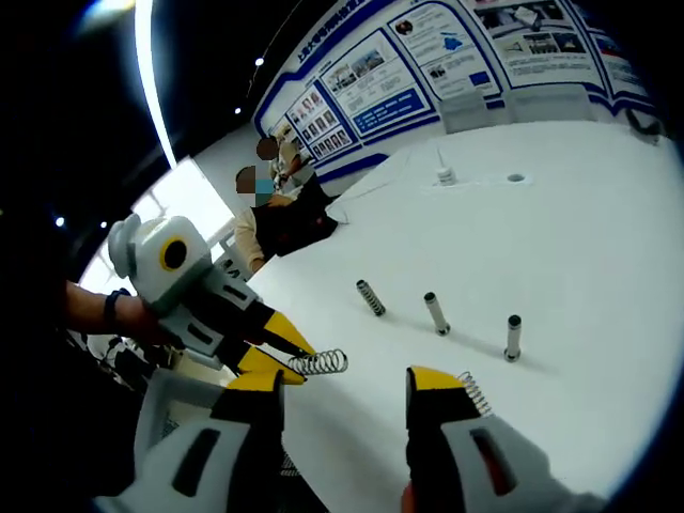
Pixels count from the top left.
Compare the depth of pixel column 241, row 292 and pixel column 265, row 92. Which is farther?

Pixel column 265, row 92.

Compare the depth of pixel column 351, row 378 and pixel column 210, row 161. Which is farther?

Pixel column 210, row 161.

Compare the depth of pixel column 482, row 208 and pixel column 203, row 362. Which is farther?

Pixel column 482, row 208.

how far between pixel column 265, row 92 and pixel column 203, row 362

About 437.7cm.

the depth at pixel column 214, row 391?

About 25.3cm.

